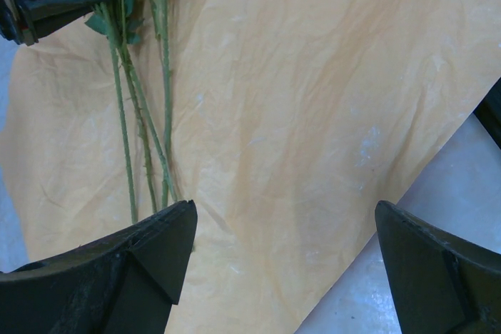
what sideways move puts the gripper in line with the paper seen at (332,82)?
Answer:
right 3.5 cm
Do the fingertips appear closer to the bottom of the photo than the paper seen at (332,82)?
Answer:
yes
